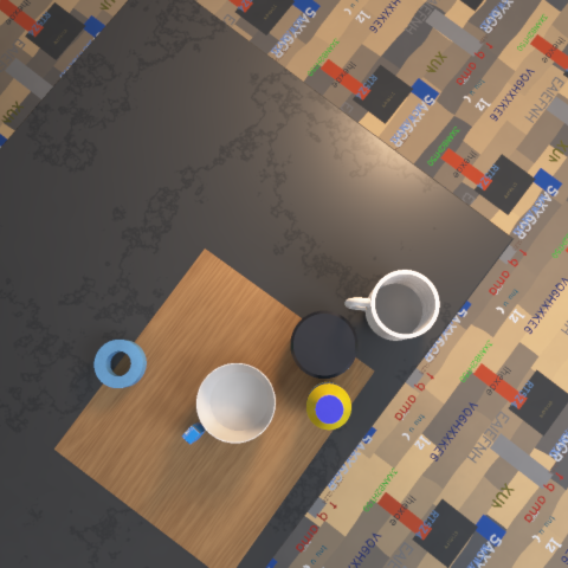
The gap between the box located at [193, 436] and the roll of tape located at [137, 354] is 9.3cm.
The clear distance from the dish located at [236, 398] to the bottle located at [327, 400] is 3.8cm.
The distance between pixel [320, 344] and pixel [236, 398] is 12.9cm.
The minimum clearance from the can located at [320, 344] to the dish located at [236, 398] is 3.9cm.
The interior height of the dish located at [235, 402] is 3.5cm.
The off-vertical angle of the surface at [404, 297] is 90°.
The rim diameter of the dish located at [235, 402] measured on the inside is 9.4cm.
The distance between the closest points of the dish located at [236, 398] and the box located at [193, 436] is 0.7cm.
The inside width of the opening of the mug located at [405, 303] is 7.0cm.
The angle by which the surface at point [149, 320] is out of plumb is 87°.
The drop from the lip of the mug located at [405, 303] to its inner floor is 9.3cm.
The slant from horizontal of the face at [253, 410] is 0°.
